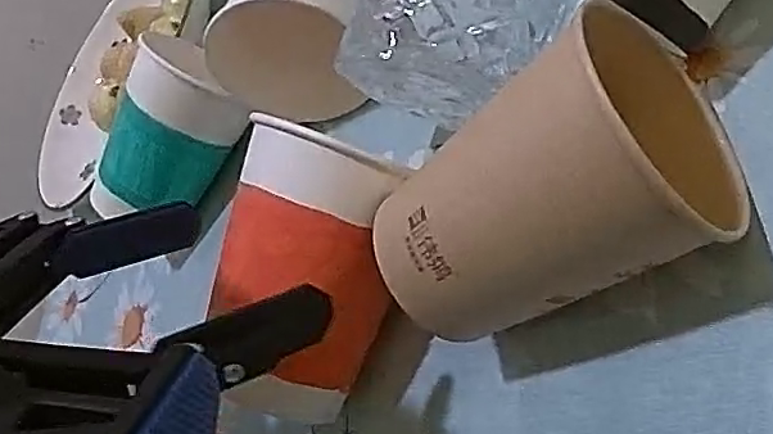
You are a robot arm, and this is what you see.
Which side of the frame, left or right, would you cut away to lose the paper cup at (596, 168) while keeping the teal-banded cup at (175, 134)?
right
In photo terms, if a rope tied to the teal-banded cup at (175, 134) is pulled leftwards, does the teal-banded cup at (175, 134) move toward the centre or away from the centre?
away from the centre
